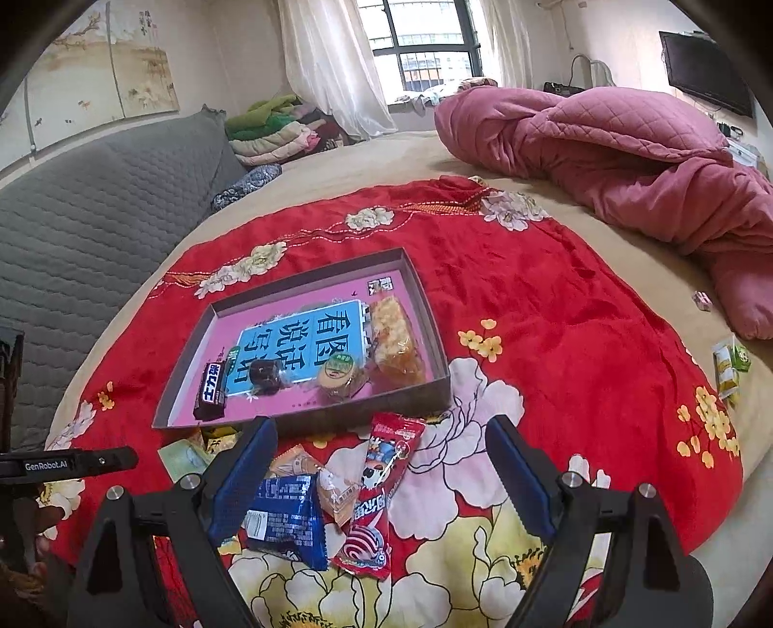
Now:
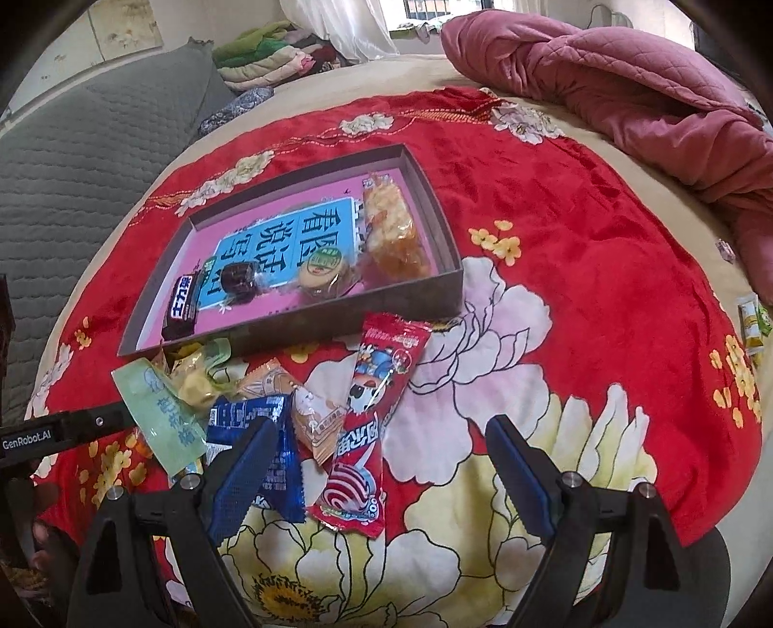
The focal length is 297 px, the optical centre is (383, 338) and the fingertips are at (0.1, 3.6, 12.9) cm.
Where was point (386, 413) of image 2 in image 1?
[391, 489]
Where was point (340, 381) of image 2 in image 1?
[354, 465]
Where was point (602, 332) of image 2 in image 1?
[569, 413]
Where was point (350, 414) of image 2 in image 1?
[363, 489]
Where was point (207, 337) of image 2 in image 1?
[239, 423]
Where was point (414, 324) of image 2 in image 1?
[412, 420]
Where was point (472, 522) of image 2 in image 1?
[458, 567]
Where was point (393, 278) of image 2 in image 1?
[395, 382]
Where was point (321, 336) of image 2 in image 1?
[337, 427]
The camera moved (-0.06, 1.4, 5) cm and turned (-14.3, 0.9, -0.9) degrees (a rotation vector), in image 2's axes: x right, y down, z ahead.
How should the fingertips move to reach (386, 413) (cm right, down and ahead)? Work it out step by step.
Match in image 1: (391, 489)
Lens distortion: small
Corrected for the turn = (391, 489) rotated by (14.3, -0.9, 0.9) degrees = (384, 405)
Parallax in y = 405 − 413 = -8 px, too small to triangulate
Depth ≈ 15.2 cm
Right of the camera ≈ 0.2 cm
Down from the camera ≈ 4.0 cm
From the fingertips = (right, down, depth) − fingertips = (0.2, 4.0, 15.2) − (0.1, 3.6, 12.9) = (0.1, 0.4, 2.3) cm
Between the fingers? no
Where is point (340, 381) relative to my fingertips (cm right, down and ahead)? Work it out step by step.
Match in image 1: (354, 465)
Lens distortion: too large to triangulate
Depth ≈ 17.8 cm
Right of the camera = (x − centre x) × depth ÷ focal length = (340 − 383) × 17.8 ÷ 297 = -2.6 cm
Down from the camera = (y − centre y) × depth ÷ focal length = (381 − 338) × 17.8 ÷ 297 = 2.6 cm
From the fingertips = (right, down, depth) − fingertips = (-2.6, 2.6, 17.8) − (0.1, 3.6, 12.9) = (-2.7, -1.0, 4.9) cm
Between the fingers? no
